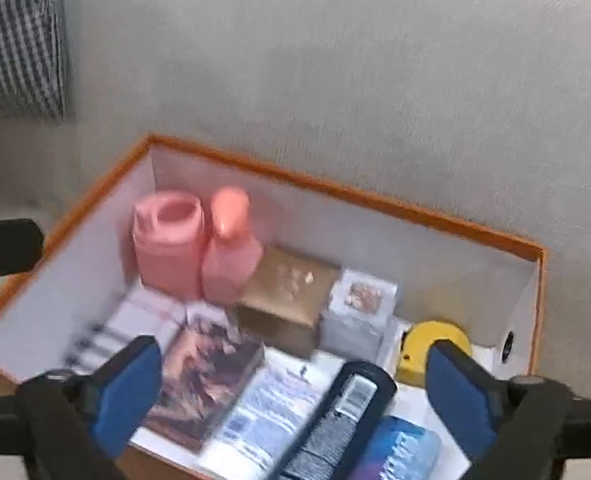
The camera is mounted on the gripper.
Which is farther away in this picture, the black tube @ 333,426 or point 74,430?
The black tube @ 333,426
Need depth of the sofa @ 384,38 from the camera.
Approx. 0.335 m
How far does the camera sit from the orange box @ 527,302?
Approx. 0.340 m
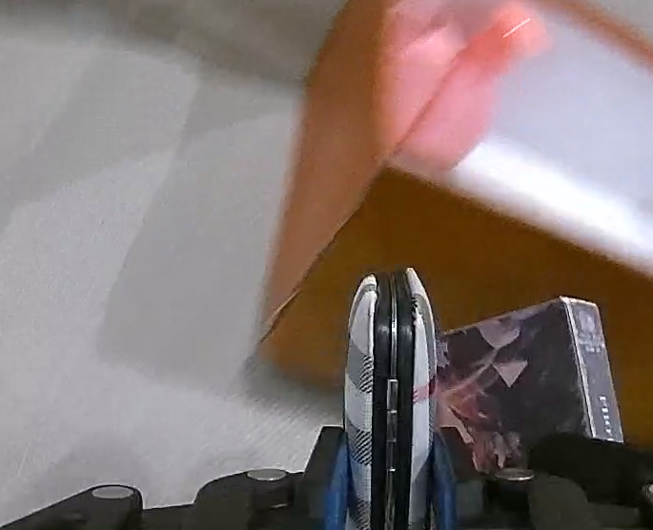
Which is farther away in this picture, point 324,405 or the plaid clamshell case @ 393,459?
Point 324,405
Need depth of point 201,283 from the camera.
Approx. 0.303 m
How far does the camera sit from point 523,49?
Approx. 0.360 m
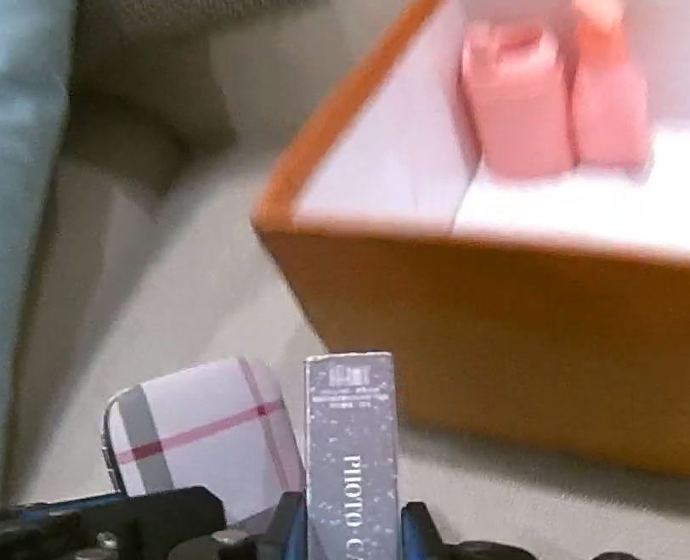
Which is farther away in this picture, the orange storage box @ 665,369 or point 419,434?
Point 419,434
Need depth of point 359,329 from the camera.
Approx. 0.232 m
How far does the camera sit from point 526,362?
Approx. 0.204 m
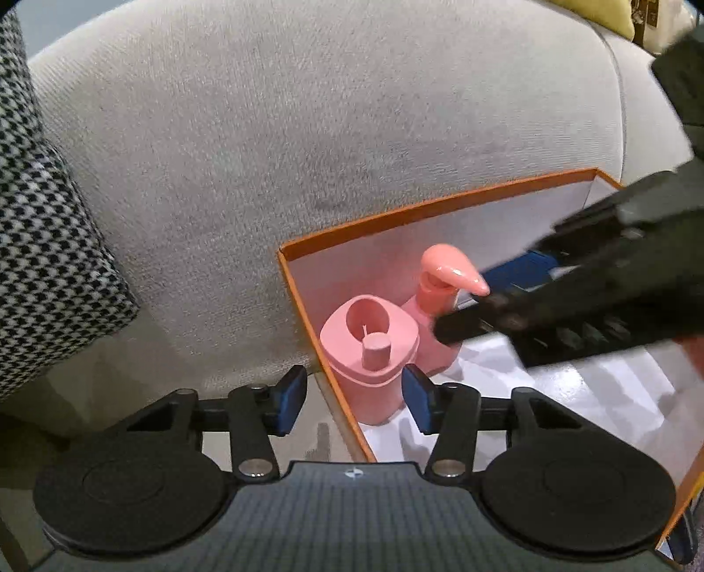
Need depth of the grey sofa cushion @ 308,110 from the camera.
Approx. 0.163 m
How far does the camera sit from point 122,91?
Approx. 0.121 m
